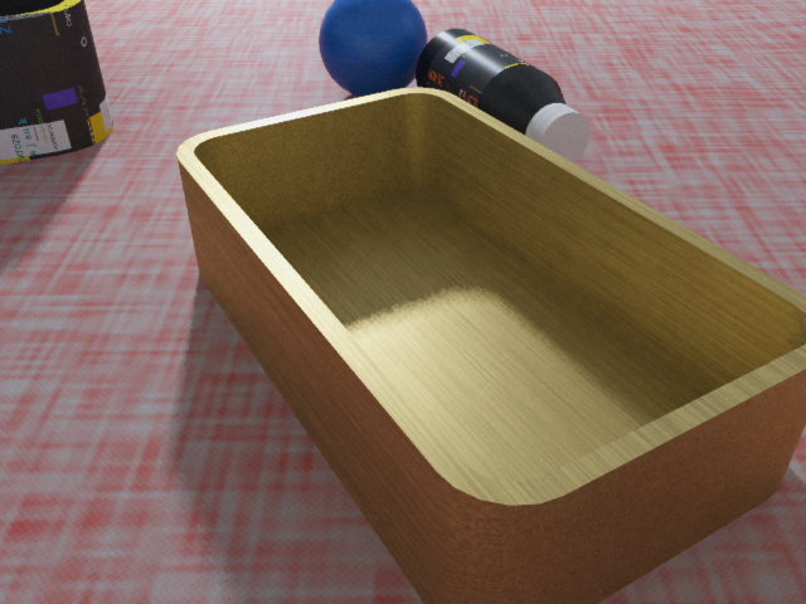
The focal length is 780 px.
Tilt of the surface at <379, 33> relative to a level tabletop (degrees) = 64
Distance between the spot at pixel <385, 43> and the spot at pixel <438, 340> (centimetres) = 23.1
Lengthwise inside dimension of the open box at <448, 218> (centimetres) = 20.8
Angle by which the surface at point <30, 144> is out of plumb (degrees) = 0
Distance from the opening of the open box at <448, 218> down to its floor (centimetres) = 4.9
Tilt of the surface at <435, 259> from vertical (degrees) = 90
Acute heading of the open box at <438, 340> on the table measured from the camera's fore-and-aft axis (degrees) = 30
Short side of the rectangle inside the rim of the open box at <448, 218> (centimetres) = 11.4
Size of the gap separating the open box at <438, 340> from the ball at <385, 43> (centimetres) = 10.2
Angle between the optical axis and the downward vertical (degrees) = 54
